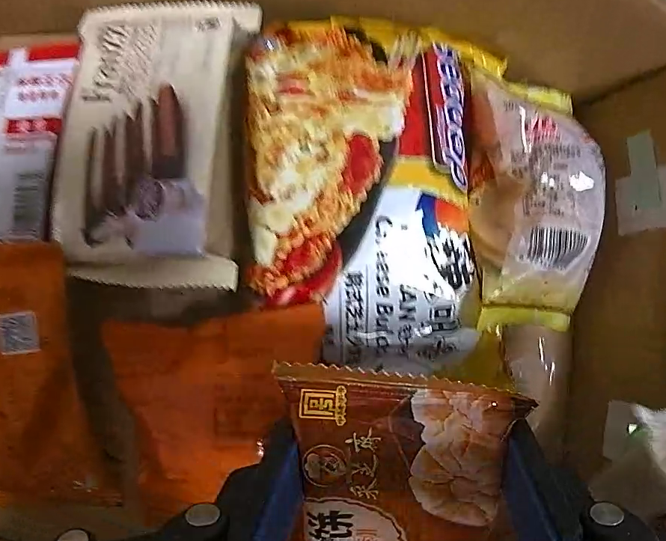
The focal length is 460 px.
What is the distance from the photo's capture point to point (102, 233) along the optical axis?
143 mm

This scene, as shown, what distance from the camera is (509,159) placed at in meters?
0.166

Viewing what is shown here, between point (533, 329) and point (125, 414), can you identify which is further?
point (533, 329)

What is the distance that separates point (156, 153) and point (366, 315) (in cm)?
9.2

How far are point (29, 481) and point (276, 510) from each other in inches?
4.73

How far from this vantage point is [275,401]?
0.463ft

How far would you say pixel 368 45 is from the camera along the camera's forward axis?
16.3 centimetres

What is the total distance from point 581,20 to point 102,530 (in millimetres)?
286

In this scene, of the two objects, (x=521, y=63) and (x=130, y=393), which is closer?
(x=130, y=393)

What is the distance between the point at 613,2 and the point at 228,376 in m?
0.192

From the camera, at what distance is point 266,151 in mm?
156

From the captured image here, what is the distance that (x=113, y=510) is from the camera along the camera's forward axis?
15.8cm

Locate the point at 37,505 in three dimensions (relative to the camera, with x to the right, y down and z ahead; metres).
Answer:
(-0.132, 0.096, 0.150)

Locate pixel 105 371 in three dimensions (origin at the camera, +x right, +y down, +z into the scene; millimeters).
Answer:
(-91, 37, 163)

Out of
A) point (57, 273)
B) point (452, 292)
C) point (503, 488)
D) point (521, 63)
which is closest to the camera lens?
point (503, 488)

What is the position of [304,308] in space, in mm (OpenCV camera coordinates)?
(-10, 13, 155)

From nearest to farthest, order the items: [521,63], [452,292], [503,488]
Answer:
1. [503,488]
2. [452,292]
3. [521,63]

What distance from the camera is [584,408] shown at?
0.198m

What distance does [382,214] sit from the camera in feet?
0.509

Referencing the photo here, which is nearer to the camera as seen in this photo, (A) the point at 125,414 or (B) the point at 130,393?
(B) the point at 130,393

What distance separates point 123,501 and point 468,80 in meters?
0.221

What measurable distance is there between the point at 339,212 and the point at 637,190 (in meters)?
0.140

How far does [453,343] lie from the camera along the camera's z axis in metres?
0.168
